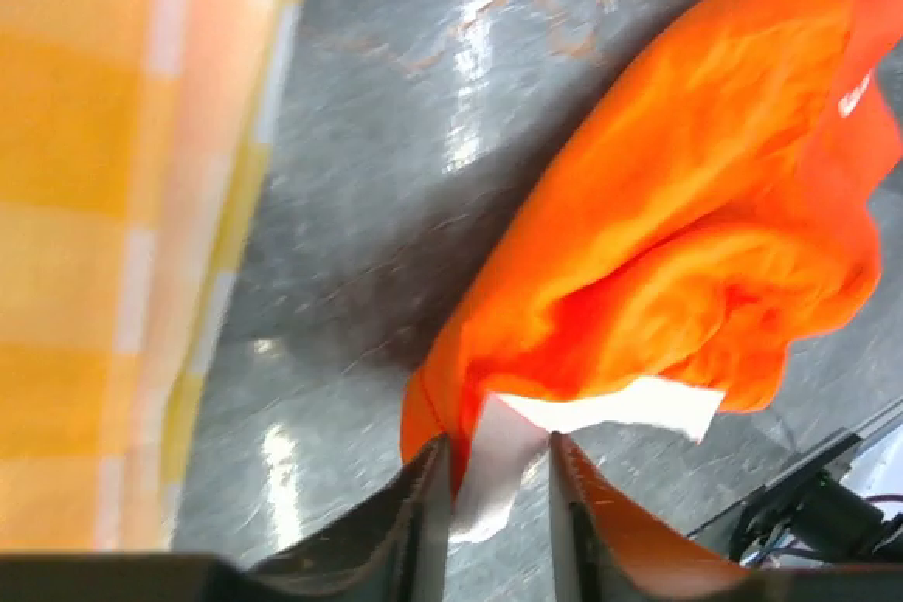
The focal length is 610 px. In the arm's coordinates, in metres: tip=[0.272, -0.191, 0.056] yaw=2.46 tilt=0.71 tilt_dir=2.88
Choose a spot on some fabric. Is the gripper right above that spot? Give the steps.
Fabric: at (132, 155)
Spot straight below the gripper: (493, 440)
Offset right in the image ~ -0.052 m
Offset up in the image ~ 0.072 m
Image right, in the arm's axes = (cos(yaw), sin(yaw)) = (cos(2.46), sin(2.46)) = (-0.777, 0.630)
Image up, in the arm's axes = (-sin(yaw), cos(yaw)) = (-0.630, -0.777)
Move = offset right * image right + offset up * image up = -0.052 * (-0.777, 0.630) + 0.072 * (-0.630, -0.777) = (-0.005, -0.089) m
Target = tip + move = (0.272, -0.191) + (-0.005, -0.089) = (0.267, -0.280) m
Length of the move = sqrt((-0.005)**2 + (-0.089)**2) = 0.089 m
Lined up (within 0.02 m)? 0.089 >= 0.02, so no
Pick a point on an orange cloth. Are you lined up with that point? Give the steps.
Orange cloth: at (694, 235)
Spot straight below the gripper: (493, 440)
Offset right in the image ~ 0.087 m
Offset up in the image ~ 0.028 m
Image right, in the arm's axes = (cos(yaw), sin(yaw)) = (cos(2.46), sin(2.46)) = (-0.777, 0.630)
Image up, in the arm's axes = (-sin(yaw), cos(yaw)) = (-0.630, -0.777)
Move = offset right * image right + offset up * image up = 0.087 * (-0.777, 0.630) + 0.028 * (-0.630, -0.777) = (-0.085, 0.033) m
Target = tip + move = (0.272, -0.191) + (-0.085, 0.033) = (0.187, -0.158) m
Length of the move = sqrt((-0.085)**2 + 0.033**2) = 0.091 m
Lined up (within 0.02 m)? 0.091 >= 0.02, so no
